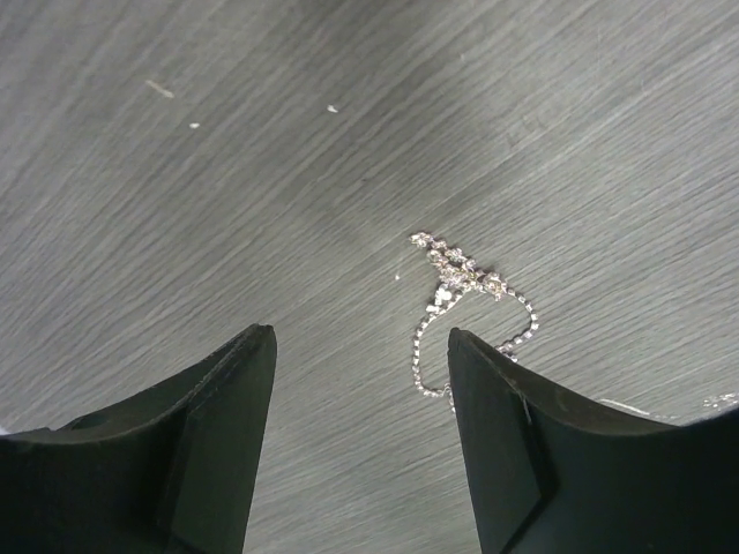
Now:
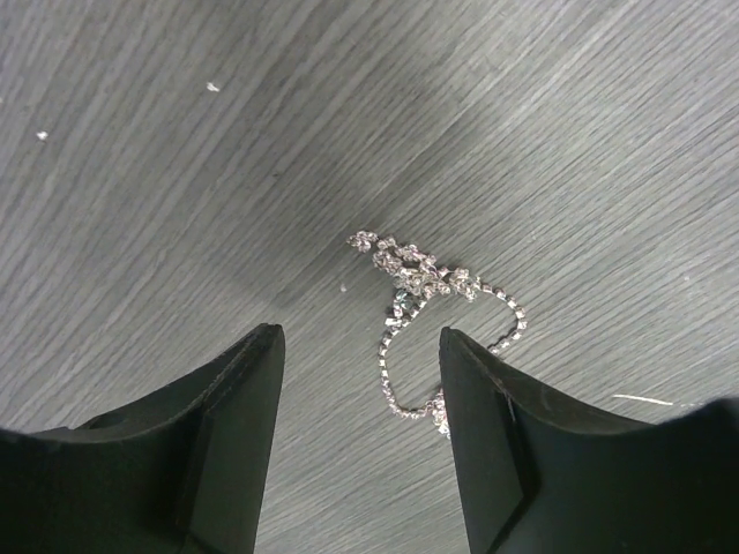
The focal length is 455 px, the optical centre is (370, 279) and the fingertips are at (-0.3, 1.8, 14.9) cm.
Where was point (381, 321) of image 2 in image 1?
[422, 308]
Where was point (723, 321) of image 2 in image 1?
[695, 346]
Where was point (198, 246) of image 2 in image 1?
[290, 226]
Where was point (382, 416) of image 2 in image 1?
[407, 391]
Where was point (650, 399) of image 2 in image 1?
[631, 407]
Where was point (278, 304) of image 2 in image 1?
[343, 282]
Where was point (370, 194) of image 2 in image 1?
[433, 204]
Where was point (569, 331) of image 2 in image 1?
[571, 338]
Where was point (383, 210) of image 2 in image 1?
[441, 218]
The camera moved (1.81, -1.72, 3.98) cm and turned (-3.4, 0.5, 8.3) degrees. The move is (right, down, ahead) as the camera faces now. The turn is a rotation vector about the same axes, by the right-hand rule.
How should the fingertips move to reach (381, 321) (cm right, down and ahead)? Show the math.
Match in image 1: (422, 308)
Lens distortion: small
Corrected for the turn = (422, 308) rotated by (3.4, -0.5, -8.3) degrees = (420, 274)
Disparity in y = 274 - 321 = -47 px
Pixels from centre = 274 - 279 = -5 px
Depth = (focal length * move down - pixels from centre * move ahead) / disparity = (455 * (-1.72) - (-5) * 3.98) / (-47) = (-782.6 - (-19.9)) / (-47) = -762.7 / (-47) = 16.2 cm
Right of the camera = (x - centre x) * depth / focal length = (381 - 370) * 16.2 / 455 = 0.4 cm
Down from the camera = (y - centre y) * depth / focal length = (321 - 279) * 16.2 / 455 = 1.5 cm
From the fingertips = (right, down, depth) - fingertips = (0.4, 1.5, 16.2) - (-0.3, 1.8, 14.9) = (0.7, -0.3, 1.3) cm
Would closing now pinch that exact spot? maybe
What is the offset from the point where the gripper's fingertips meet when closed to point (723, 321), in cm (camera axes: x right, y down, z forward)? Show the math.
Match in image 1: (695, 346)
Lens distortion: small
Corrected for the turn = (695, 346) rotated by (3.4, -0.5, -8.3) degrees = (692, 272)
Disparity in y = 272 - 321 = -49 px
Pixels from centre = 272 - 279 = -7 px
Depth = (focal length * move down - pixels from centre * move ahead) / disparity = (455 * (-1.72) - (-7) * 3.98) / (-49) = (-782.6 - (-27.86)) / (-49) = -754.74 / (-49) = 15.4 cm
Right of the camera: about 12.1 cm
Down from the camera: about 1.4 cm
From the fingertips = (right, down, depth) - fingertips = (12.1, 1.4, 15.4) - (-0.3, 1.8, 14.9) = (12.4, -0.4, 0.5) cm
Would closing now pinch that exact spot? no
